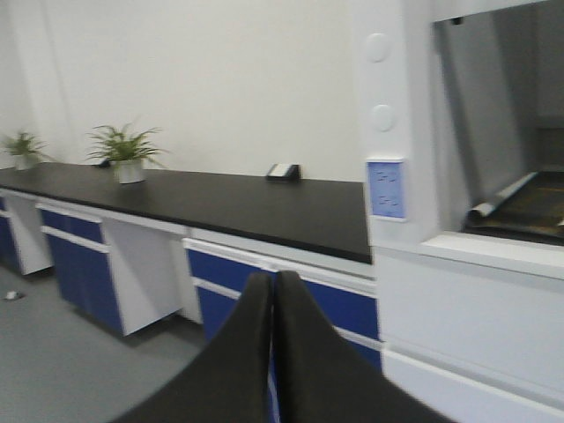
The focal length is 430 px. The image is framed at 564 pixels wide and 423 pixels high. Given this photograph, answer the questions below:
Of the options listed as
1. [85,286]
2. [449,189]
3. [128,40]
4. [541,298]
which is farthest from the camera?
[128,40]

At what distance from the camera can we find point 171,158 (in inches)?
107.34

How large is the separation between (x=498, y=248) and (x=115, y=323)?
198.0cm

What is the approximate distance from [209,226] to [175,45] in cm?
138.6

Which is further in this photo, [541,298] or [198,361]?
[541,298]

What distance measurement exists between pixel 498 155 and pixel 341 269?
1.437 feet

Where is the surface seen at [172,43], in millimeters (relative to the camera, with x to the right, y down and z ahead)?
(-555, -839, 2446)

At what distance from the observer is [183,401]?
6.3cm

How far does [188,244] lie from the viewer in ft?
5.04

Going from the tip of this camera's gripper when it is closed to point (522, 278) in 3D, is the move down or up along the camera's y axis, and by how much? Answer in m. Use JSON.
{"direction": "down", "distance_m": 0.087}

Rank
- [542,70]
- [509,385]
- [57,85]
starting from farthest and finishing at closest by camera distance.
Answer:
1. [57,85]
2. [542,70]
3. [509,385]

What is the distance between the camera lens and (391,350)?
783mm

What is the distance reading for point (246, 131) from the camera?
2199 millimetres

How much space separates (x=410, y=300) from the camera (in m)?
0.72

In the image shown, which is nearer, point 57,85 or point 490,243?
point 490,243

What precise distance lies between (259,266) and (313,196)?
1.466 ft

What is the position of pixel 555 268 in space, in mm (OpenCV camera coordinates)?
(385, 102, 594)

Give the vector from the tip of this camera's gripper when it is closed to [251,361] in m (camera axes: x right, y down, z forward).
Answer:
(-0.004, -0.001, -0.046)

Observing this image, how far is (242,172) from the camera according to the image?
7.487 ft

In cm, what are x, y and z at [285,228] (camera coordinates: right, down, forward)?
(4.4, 10.7, 131.8)

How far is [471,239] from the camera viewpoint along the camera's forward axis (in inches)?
28.80

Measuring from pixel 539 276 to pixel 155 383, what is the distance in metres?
1.68

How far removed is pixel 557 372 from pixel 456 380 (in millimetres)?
156

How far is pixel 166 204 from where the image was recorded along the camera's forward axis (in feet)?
5.95

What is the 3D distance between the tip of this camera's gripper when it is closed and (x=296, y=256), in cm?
101.8

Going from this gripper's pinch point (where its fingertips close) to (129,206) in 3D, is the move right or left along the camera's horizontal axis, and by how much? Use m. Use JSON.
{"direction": "left", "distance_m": 0.618}
